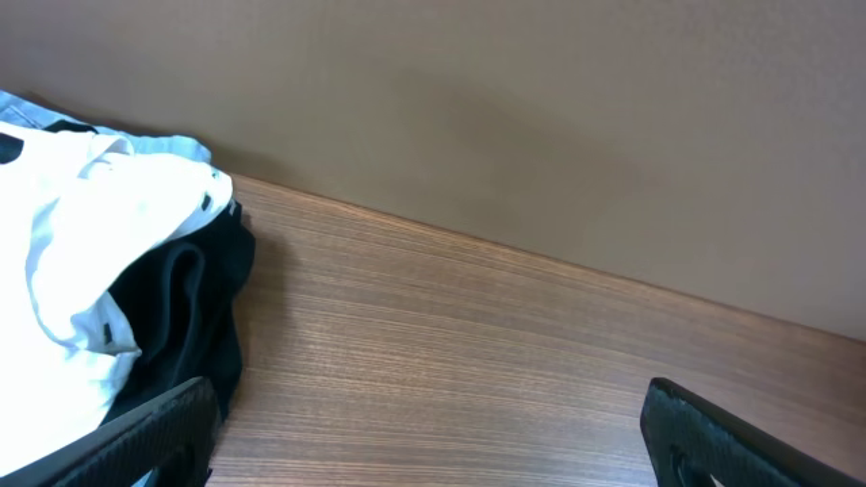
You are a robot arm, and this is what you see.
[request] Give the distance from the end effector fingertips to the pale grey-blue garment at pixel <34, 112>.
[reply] 0.430 meters.
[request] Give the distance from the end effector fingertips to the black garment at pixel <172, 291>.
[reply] 0.230 meters.
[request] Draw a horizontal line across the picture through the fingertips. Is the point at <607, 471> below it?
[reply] Yes.
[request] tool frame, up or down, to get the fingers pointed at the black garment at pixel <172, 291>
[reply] Down.
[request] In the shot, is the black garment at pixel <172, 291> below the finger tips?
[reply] No.
